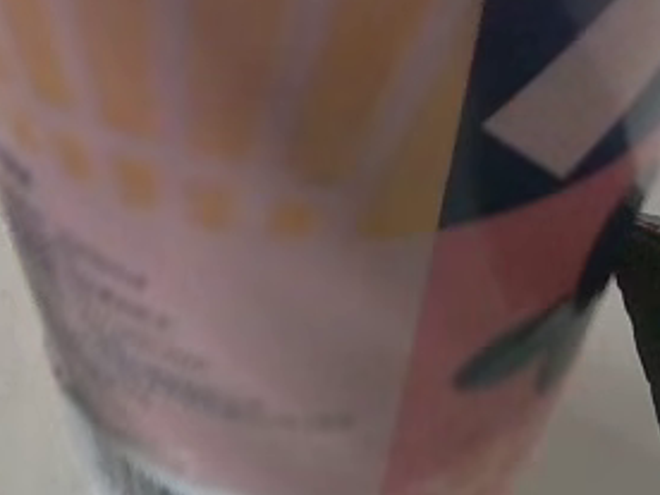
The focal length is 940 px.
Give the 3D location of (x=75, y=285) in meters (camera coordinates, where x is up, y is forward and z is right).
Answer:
(-0.003, 0.074, -0.020)

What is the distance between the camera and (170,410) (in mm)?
79

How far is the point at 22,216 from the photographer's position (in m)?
0.073

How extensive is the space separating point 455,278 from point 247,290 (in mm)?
14

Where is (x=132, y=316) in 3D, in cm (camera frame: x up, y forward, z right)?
(-0.5, 7.2, -1.5)

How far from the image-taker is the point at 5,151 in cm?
6.8

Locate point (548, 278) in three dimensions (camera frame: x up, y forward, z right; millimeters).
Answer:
(-2, 74, 16)

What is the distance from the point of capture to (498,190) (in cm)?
6.3

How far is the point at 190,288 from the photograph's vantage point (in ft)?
0.218

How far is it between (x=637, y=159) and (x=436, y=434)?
0.028m

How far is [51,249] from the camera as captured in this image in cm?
7.3

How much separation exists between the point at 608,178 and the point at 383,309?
0.062 feet

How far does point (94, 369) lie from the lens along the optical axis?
0.082 m

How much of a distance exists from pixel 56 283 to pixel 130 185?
0.019 meters

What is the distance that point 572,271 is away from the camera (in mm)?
76

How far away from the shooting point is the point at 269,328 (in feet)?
0.225
